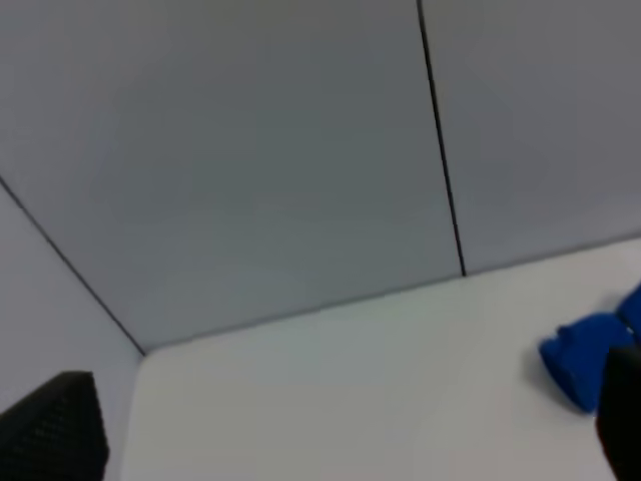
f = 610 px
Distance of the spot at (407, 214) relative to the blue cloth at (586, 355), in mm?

Approximately 217 millimeters

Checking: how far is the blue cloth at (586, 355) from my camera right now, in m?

Approximately 0.546 meters

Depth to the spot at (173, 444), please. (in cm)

Approximately 65.1 centimeters

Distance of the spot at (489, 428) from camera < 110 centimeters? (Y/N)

Y

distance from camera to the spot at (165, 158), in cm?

Approximately 56.1 centimeters

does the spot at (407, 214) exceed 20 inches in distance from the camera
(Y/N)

Y

